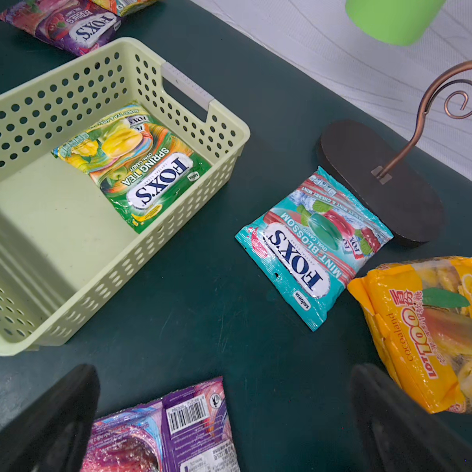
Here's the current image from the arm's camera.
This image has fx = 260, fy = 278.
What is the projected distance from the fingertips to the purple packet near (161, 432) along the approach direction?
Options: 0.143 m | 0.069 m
0.069 m
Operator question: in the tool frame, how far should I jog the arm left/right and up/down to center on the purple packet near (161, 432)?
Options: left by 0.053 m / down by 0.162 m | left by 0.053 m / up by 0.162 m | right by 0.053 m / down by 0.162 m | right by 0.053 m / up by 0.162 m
left by 0.053 m / down by 0.162 m
